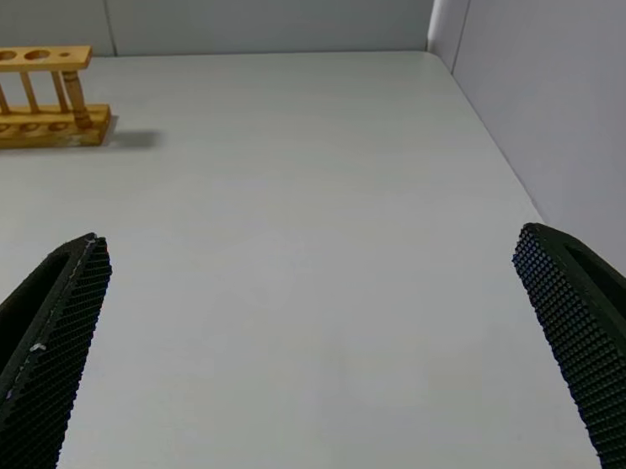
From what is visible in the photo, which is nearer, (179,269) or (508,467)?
(508,467)

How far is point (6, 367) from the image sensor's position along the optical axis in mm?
74

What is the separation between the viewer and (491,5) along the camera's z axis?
2.042 feet

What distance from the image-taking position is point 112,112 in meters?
0.600

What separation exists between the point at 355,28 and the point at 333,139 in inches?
9.93

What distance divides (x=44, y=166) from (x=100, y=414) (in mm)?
311

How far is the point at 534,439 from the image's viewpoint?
307mm

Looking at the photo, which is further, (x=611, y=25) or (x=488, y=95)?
(x=488, y=95)

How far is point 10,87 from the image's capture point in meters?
0.621

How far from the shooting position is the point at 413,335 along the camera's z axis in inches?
14.33

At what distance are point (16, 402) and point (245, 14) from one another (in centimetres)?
72.7

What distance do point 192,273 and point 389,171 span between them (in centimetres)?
23.7

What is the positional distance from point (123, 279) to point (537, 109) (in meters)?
0.392

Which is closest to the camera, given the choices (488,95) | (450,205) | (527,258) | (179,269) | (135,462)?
(527,258)

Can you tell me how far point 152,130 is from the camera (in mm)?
578

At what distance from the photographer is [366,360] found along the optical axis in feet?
1.117

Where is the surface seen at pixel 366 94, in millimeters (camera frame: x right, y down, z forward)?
(63, -168, 683)

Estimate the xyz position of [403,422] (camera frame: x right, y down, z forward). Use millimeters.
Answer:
(50, 105, 304)

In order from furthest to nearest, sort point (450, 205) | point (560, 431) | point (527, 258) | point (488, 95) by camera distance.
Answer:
1. point (488, 95)
2. point (450, 205)
3. point (560, 431)
4. point (527, 258)

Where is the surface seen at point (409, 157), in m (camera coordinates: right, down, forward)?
(0.095, -0.077, 0.566)

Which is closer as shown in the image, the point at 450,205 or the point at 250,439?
the point at 250,439

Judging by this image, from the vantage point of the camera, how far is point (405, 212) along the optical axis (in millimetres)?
484

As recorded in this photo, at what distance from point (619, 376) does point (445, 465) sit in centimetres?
21.9
